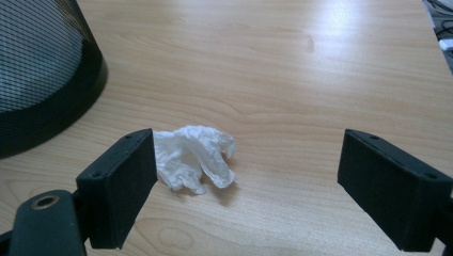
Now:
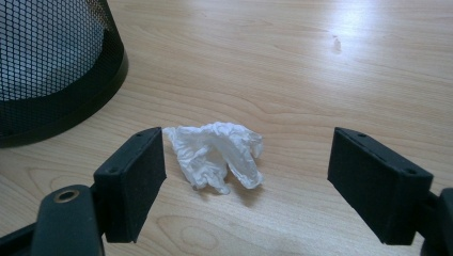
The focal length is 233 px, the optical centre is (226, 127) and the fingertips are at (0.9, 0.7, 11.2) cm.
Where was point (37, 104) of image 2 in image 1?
[14, 117]
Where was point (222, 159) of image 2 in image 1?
[197, 161]
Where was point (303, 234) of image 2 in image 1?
[275, 228]
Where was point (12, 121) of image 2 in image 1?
out of view
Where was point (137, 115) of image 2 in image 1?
[116, 123]
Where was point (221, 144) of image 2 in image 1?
[193, 146]
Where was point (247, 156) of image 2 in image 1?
[217, 157]
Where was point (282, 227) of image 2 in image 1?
[255, 223]
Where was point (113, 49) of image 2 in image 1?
[92, 59]
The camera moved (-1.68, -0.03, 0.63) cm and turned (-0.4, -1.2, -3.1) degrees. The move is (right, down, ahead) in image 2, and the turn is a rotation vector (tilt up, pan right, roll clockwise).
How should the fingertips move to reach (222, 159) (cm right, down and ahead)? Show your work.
In image 1: (197, 161)
Lens distortion: small
Without the rotation = (197, 161) rotated by (0.4, 1.2, 3.1) degrees = (200, 158)
Disparity in x = 200 - 222 = -22 px
Pixels from centre = 200 - 226 = -26 px
Depth = (focal length * move right - pixels from centre * move ahead) / disparity = (233 * (-1.68) - (-26) * 0.63) / (-22) = (-391.44 - (-16.38)) / (-22) = -375.06 / (-22) = 17.0 cm
Right of the camera = (x - centre x) * depth / focal length = (222 - 226) * 17.0 / 233 = -0.3 cm
Down from the camera = (y - centre y) * depth / focal length = (159 - 127) * 17.0 / 233 = 2.3 cm
Offset = (right, down, depth) - fingertips = (-0.3, 2.3, 17.0) - (0.9, 0.7, 11.2) = (-1.2, 1.6, 5.8) cm
Between the fingers? no
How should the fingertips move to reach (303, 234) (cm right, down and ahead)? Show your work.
In image 1: (275, 228)
Lens distortion: small
Without the rotation = (275, 228) rotated by (0.4, 1.2, 3.1) degrees = (274, 229)
Disparity in x = 274 - 303 = -29 px
Pixels from centre = 274 - 226 = 48 px
Depth = (focal length * move right - pixels from centre * move ahead) / disparity = (233 * (-1.68) - 48 * 0.63) / (-29) = (-391.44 - 30.24) / (-29) = -421.68 / (-29) = 14.5 cm
Right of the camera = (x - centre x) * depth / focal length = (303 - 226) * 14.5 / 233 = 4.8 cm
Down from the camera = (y - centre y) * depth / focal length = (234 - 127) * 14.5 / 233 = 6.7 cm
Offset = (right, down, depth) - fingertips = (4.8, 6.7, 14.5) - (0.9, 0.7, 11.2) = (3.9, 6.0, 3.3) cm
Between the fingers? no
